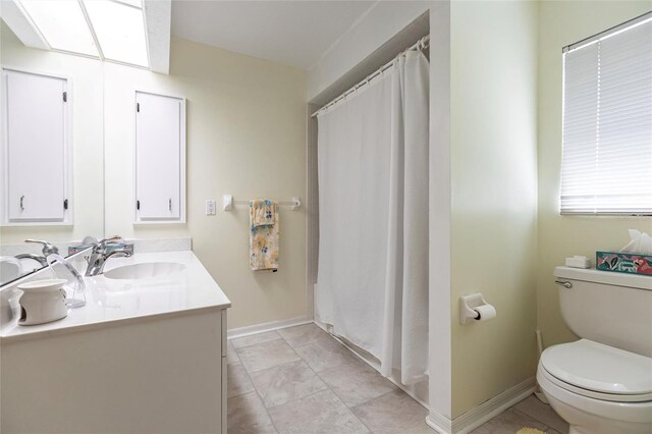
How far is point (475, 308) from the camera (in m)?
1.370
